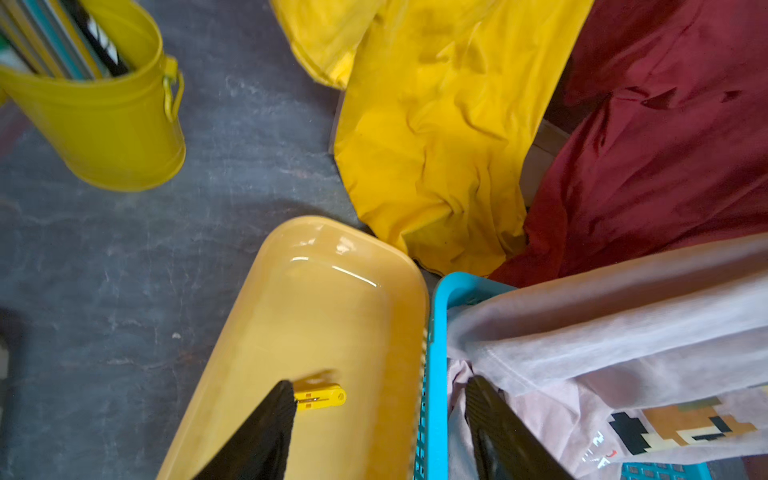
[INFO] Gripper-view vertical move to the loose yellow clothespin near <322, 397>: Down
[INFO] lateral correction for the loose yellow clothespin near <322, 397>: Left
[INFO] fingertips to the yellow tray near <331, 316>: 196 mm
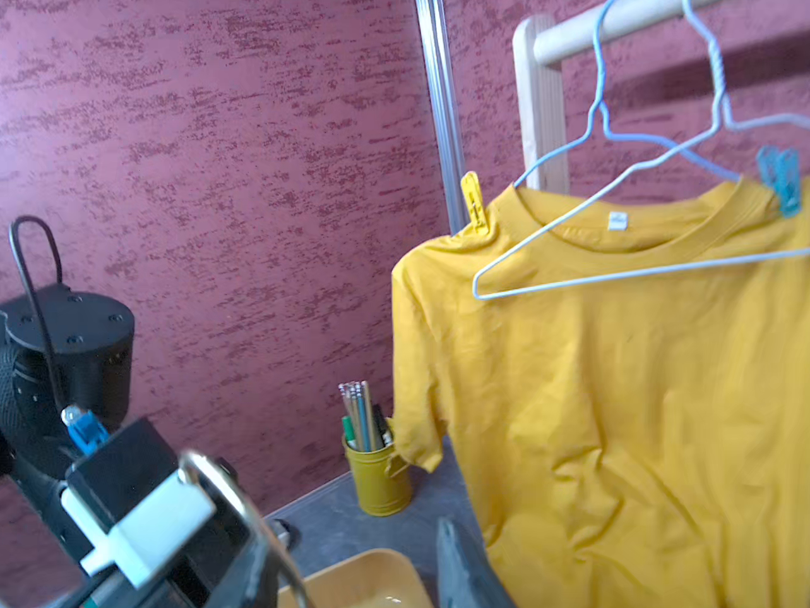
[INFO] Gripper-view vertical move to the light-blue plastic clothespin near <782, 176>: Up
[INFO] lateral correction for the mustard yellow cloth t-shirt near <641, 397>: Right
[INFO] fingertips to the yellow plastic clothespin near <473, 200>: 358 mm
